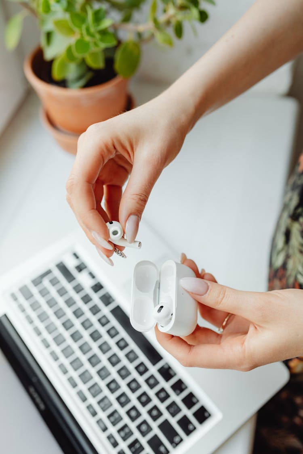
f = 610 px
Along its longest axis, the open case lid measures 2.4 inches.
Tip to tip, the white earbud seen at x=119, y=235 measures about 1.4 inches.
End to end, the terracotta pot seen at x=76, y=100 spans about 4.7 inches.
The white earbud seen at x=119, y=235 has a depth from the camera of 20.4 inches.
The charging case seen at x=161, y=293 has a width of 2.6 inches.
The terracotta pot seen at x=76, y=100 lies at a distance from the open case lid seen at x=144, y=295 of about 11.1 inches.
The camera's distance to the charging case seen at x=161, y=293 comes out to 20.8 inches.
